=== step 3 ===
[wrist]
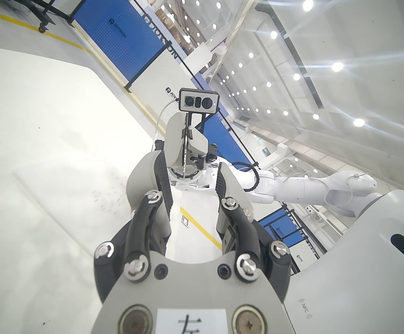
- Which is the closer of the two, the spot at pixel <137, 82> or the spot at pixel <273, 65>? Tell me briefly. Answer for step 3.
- The spot at pixel <137, 82> is closer.
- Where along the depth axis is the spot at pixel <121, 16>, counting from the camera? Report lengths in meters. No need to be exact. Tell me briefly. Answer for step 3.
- It's about 2.2m away.
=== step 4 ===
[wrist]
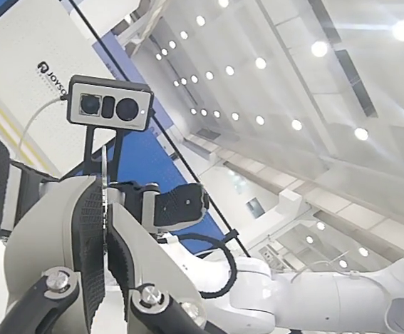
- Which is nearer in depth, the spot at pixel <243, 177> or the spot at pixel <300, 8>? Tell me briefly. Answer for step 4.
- The spot at pixel <300, 8>, by the look of it.
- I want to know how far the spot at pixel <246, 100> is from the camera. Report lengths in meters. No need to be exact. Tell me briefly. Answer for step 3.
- 6.9m.
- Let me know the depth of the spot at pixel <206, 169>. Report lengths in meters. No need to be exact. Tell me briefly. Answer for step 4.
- About 7.4m.
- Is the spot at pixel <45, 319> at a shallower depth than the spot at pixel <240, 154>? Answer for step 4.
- yes
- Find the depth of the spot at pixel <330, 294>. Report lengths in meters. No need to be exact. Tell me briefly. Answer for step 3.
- About 0.3m.
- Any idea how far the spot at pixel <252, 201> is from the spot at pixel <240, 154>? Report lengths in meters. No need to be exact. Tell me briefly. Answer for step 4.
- Looks like 1.1m.
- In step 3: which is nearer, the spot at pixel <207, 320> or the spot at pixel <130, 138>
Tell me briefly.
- The spot at pixel <207, 320>.
